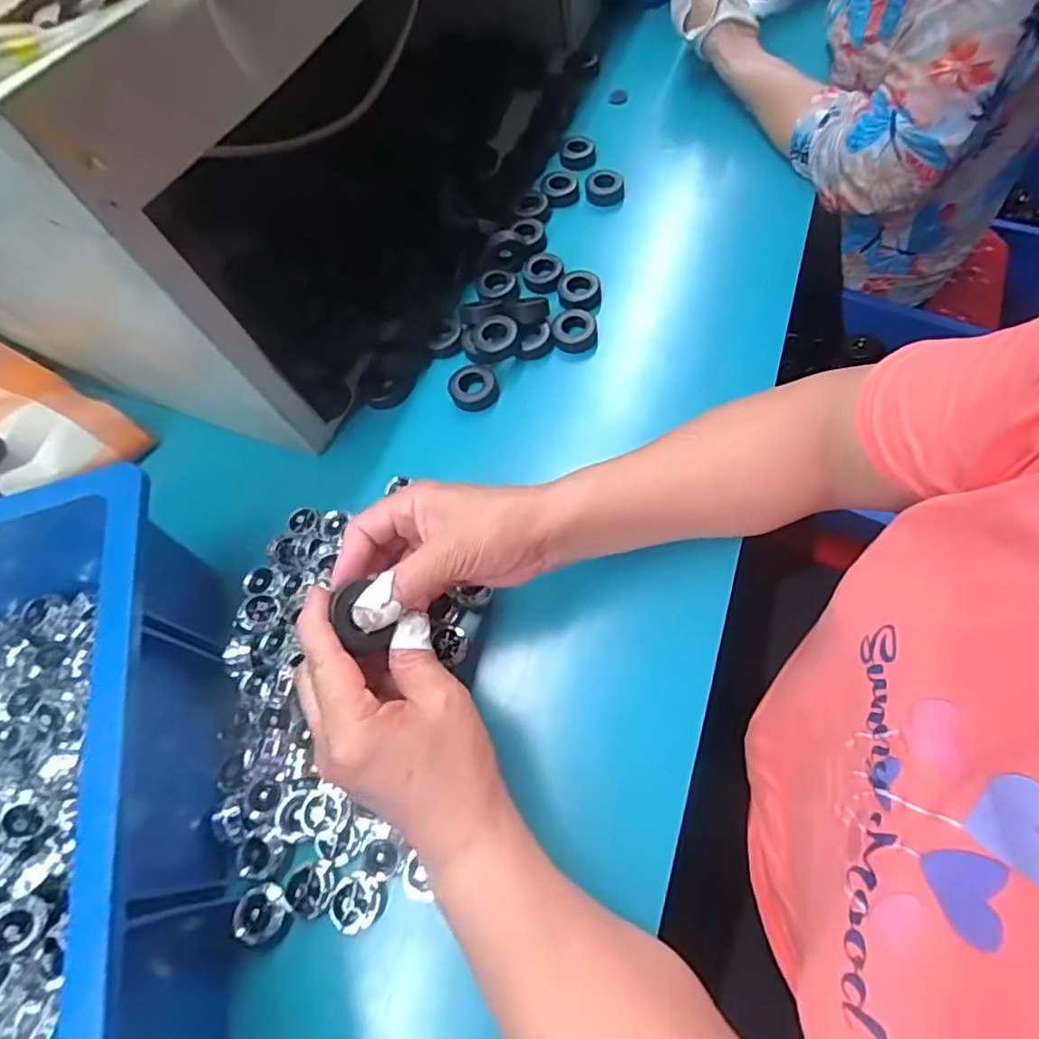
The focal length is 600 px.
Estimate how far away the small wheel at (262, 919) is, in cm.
31.0
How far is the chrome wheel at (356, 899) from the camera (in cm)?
31.5
